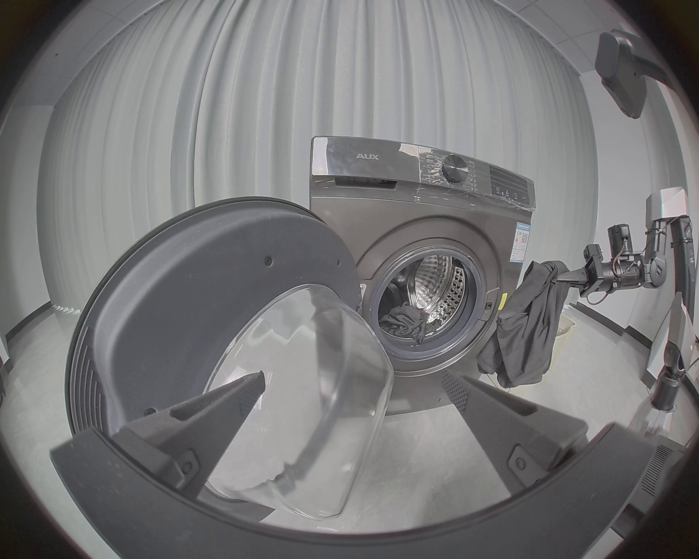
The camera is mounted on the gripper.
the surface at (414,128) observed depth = 76.8 centimeters
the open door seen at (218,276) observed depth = 10.3 centimeters
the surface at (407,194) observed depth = 35.3 centimeters
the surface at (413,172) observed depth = 33.5 centimeters
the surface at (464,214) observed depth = 37.2 centimeters
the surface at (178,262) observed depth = 8.0 centimeters
